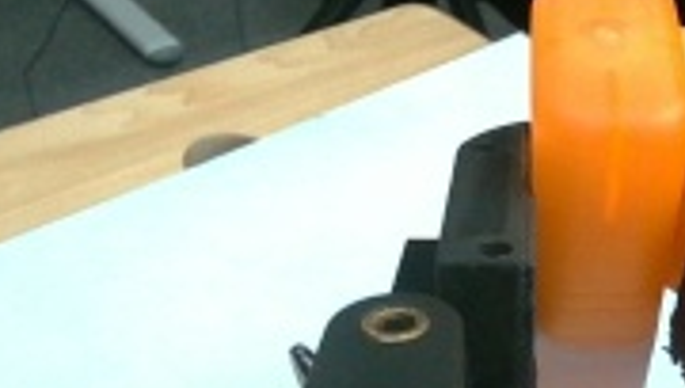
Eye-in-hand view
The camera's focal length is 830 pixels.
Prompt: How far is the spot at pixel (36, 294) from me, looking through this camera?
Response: Around 37.4 centimeters.

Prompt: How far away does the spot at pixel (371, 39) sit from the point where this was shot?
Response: The spot at pixel (371, 39) sits about 61.0 centimeters away.

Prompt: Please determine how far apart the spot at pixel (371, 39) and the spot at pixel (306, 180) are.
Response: Roughly 19.6 centimeters in a straight line.

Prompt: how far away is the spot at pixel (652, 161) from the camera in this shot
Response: It's about 8.3 centimeters away.

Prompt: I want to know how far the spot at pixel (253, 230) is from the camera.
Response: I'd say 41.6 centimeters.

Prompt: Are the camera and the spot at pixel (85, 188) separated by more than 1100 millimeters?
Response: no

